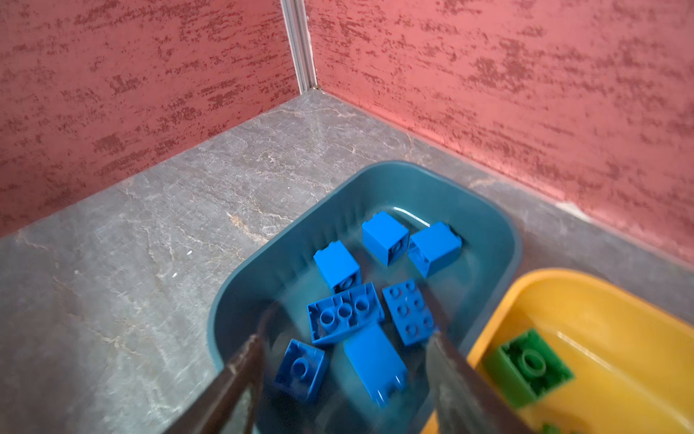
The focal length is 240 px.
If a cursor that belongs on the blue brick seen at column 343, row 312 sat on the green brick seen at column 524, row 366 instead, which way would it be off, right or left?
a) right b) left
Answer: a
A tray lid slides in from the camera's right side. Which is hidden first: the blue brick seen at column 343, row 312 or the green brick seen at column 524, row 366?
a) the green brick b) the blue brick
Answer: a
